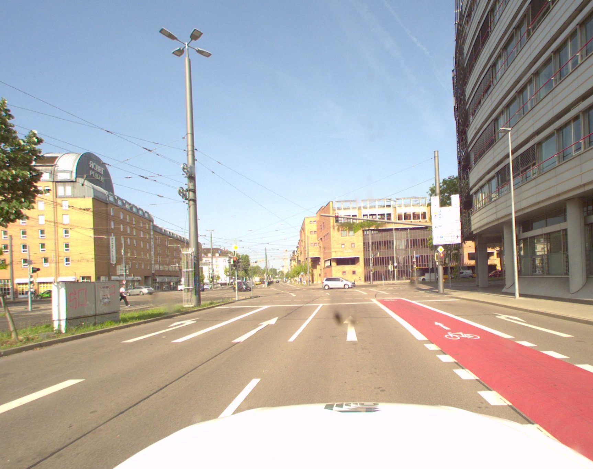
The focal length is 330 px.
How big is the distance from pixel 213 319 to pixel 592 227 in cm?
1600

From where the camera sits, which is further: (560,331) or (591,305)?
(591,305)

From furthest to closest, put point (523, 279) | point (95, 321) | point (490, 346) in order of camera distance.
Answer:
point (523, 279), point (95, 321), point (490, 346)

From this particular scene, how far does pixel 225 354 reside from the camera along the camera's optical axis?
673 centimetres

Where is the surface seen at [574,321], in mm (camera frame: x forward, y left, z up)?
(8690, -8413, -2532)

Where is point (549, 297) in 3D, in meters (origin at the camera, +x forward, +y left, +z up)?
(13.67, -11.83, -2.82)

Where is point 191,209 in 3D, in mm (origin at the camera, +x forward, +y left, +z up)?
(19026, 5348, 1208)

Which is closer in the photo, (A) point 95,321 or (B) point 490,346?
(B) point 490,346

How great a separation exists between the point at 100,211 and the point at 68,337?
76.5 meters

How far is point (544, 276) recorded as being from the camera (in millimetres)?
15236

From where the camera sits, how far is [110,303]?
40.9ft

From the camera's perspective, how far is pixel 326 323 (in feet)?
34.7

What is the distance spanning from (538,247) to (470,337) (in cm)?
1512

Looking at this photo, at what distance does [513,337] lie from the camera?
6.88 meters

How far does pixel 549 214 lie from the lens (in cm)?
1541

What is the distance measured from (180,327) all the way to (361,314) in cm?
645

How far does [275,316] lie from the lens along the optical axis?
1318cm

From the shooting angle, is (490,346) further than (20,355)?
No

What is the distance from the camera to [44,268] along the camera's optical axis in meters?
73.2

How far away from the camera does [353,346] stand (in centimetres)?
698

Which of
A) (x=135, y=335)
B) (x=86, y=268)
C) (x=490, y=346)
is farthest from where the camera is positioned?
(x=86, y=268)

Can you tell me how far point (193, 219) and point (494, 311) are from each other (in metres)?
15.3

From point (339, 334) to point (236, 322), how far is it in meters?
4.80
